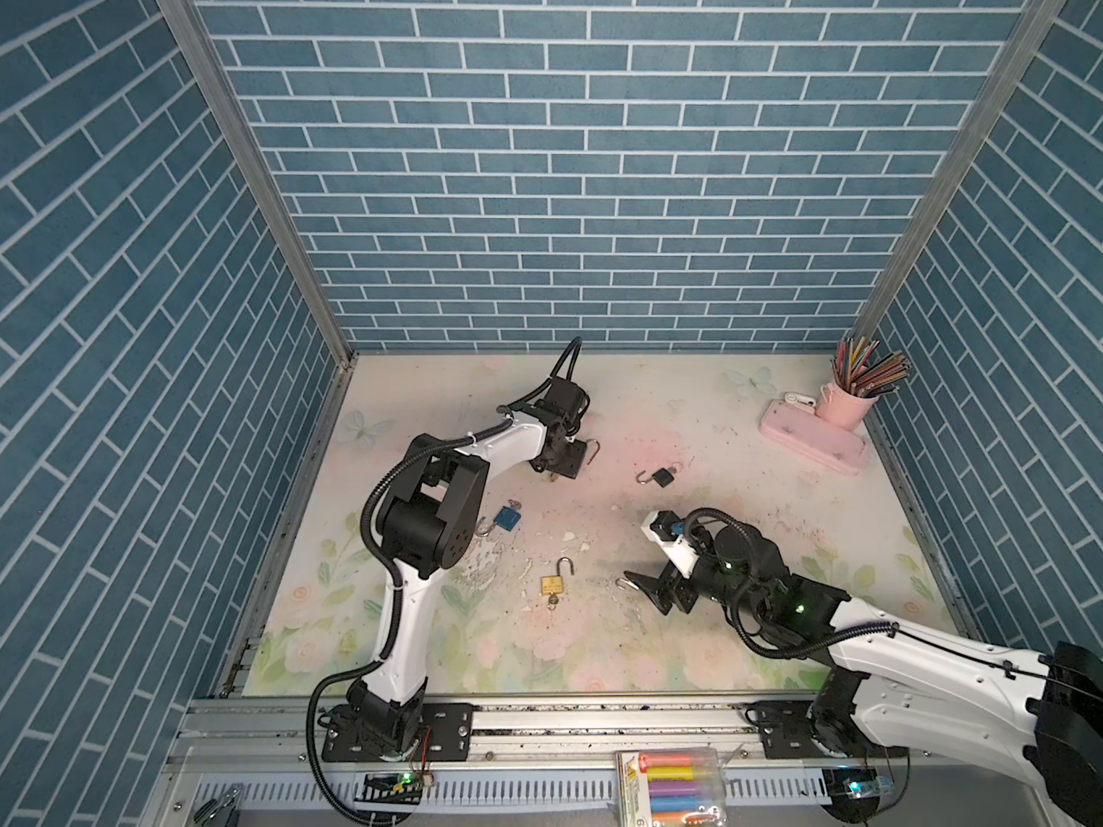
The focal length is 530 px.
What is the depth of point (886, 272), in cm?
110.6
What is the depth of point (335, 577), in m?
0.903
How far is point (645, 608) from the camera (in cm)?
86.8
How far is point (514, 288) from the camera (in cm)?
113.2
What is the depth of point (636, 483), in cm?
101.8
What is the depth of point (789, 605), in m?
0.624
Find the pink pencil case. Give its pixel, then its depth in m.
(803, 430), 1.076 m
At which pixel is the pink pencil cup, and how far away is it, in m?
(850, 412), 1.058 m
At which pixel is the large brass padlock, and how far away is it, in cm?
(550, 584), 88.6 cm
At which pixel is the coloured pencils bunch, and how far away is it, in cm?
(858, 365), 106.0 cm
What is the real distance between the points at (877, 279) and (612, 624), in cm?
88.9
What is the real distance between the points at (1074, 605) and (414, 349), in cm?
125.8
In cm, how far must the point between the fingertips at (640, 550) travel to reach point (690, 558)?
10.9
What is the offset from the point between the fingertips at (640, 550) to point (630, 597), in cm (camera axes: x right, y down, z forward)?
-0.8, 9.8, 7.5
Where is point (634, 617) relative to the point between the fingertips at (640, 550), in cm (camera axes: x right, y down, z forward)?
-0.4, 12.3, 5.3
